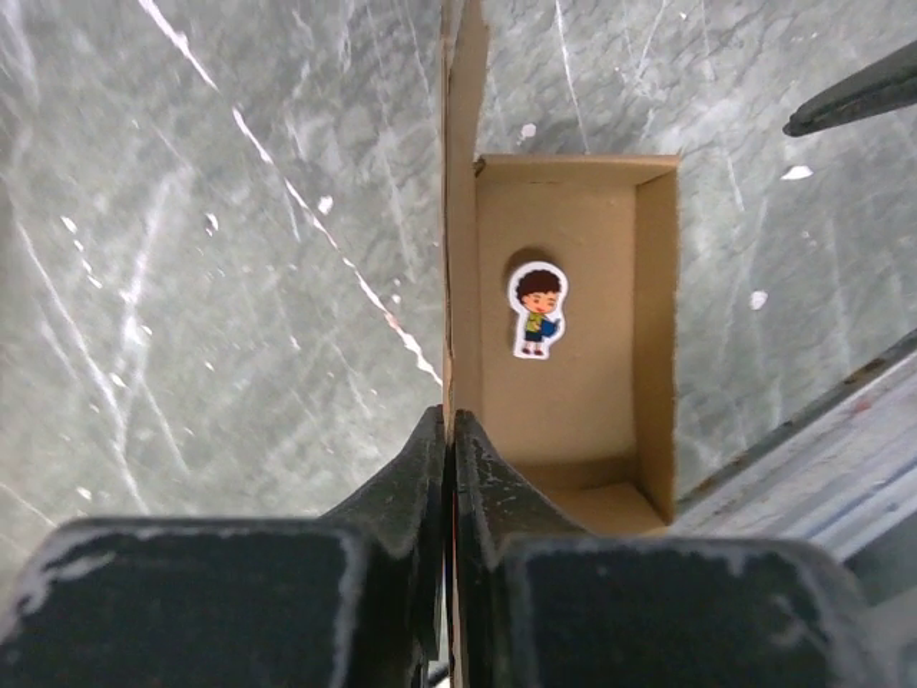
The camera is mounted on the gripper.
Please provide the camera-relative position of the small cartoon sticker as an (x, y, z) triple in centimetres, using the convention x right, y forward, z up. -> (4.1, 29.0, 2.8)
